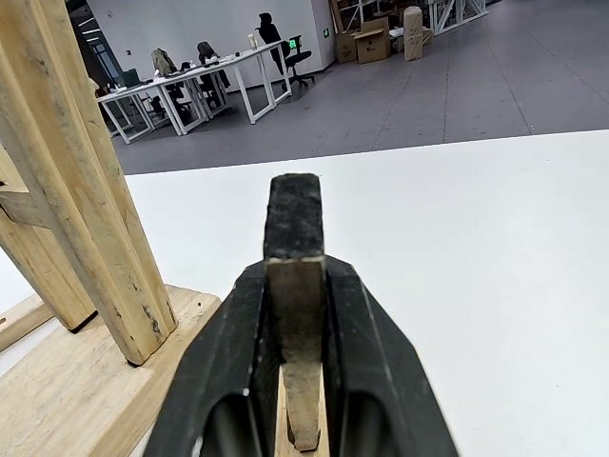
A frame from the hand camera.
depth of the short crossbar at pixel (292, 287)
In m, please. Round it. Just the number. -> 0.07
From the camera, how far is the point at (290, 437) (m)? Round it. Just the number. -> 0.14
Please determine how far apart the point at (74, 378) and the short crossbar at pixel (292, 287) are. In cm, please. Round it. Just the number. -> 23
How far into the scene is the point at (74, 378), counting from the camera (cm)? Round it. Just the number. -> 20
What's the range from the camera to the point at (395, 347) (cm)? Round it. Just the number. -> 6
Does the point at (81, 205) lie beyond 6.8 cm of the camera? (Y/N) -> Y
